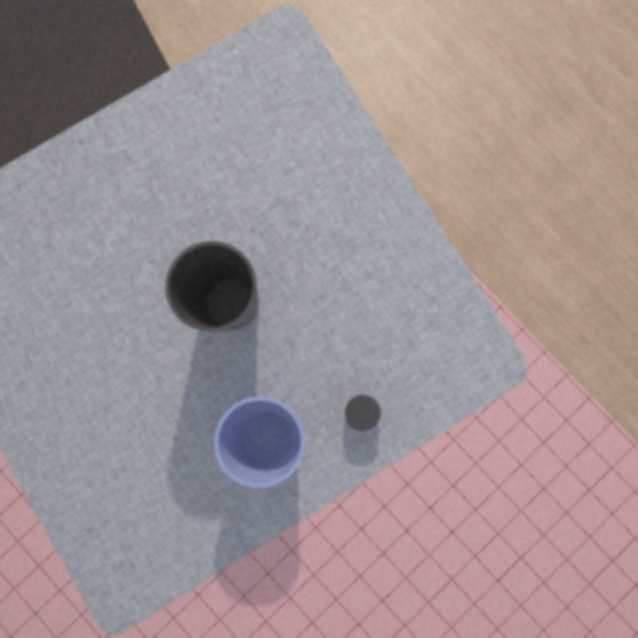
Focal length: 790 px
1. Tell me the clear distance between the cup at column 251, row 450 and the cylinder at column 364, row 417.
1.7in
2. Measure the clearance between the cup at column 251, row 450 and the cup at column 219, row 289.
2.3in
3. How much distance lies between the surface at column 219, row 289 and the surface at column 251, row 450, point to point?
5.8in
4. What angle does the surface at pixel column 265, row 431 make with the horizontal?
0°
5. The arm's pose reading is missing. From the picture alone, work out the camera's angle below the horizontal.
84°
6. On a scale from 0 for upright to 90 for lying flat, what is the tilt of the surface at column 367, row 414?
90°
